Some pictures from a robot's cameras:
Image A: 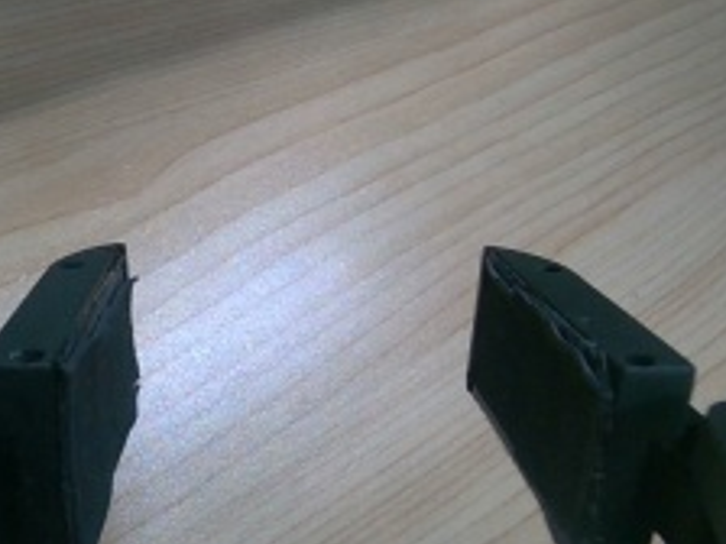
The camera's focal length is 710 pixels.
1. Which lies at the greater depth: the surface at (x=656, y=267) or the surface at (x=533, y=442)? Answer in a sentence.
My answer is the surface at (x=656, y=267).
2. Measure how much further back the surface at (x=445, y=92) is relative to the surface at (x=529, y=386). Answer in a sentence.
Depth difference is 0.13 meters.
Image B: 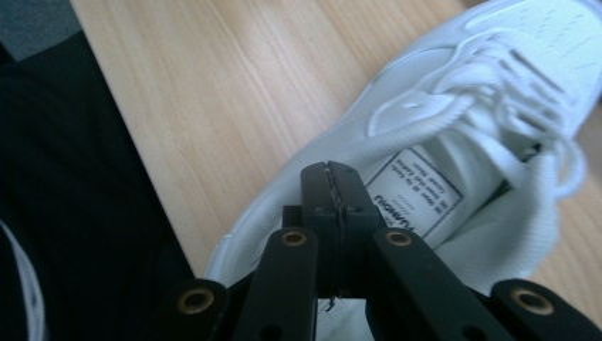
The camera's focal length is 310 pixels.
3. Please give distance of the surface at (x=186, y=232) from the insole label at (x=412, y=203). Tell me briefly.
0.13 meters
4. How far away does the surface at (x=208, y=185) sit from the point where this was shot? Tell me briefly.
Looks like 0.19 meters.
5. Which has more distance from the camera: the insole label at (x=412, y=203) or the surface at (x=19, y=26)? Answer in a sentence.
The surface at (x=19, y=26) is farther.
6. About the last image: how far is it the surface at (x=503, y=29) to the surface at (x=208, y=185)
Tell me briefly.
Straight line: 0.18 meters.
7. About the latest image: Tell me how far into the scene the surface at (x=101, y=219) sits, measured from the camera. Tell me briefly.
Roughly 0.26 meters from the viewpoint.
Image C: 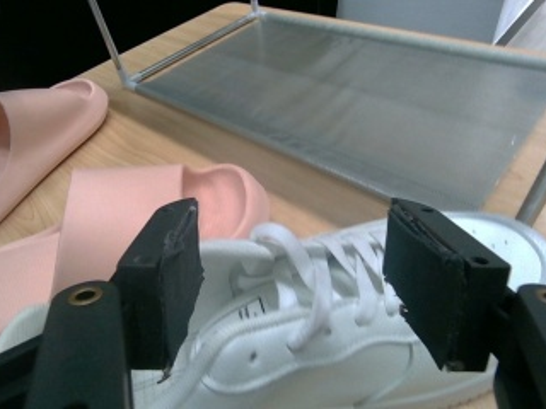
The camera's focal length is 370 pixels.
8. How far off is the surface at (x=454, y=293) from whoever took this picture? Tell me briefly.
0.07 meters or so.
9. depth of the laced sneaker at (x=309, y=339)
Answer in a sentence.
I'd say 0.13 meters.
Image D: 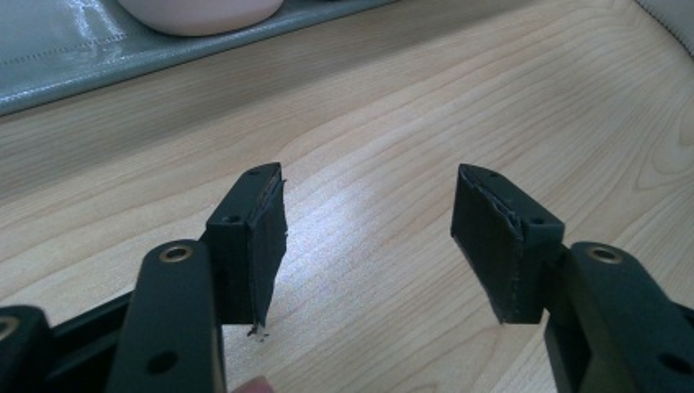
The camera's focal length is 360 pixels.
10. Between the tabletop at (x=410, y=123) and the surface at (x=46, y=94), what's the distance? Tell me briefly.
Approximately 0.18 meters.
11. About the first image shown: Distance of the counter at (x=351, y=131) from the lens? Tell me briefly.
About 0.20 meters.
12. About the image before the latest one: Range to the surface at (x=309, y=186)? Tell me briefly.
Depth: 0.32 meters.
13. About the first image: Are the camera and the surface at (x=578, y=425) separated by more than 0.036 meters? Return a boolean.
true
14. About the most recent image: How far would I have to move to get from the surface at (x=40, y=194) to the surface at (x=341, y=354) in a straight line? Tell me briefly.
Roughly 0.14 meters.
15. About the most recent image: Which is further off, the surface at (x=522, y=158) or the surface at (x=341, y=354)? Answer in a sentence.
The more distant is the surface at (x=522, y=158).
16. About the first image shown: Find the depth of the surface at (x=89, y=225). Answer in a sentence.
The depth is 0.16 meters.
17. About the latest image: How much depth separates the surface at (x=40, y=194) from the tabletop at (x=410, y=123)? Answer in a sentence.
It's 0.06 meters farther away.
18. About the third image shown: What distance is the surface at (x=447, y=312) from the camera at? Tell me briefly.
Somewhere near 0.07 meters.
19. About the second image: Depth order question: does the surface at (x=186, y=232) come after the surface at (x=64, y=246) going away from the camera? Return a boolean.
false
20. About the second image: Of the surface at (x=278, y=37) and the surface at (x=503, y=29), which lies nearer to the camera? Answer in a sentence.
That would be the surface at (x=503, y=29).
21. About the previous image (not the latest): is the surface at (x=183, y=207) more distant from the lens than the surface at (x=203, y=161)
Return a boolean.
false
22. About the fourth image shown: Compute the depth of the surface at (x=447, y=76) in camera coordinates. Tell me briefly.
Close to 0.23 meters.
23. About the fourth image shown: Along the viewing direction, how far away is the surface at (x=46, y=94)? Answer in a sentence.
The depth is 0.16 meters.
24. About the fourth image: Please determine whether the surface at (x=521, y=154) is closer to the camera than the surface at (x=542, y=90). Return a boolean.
true
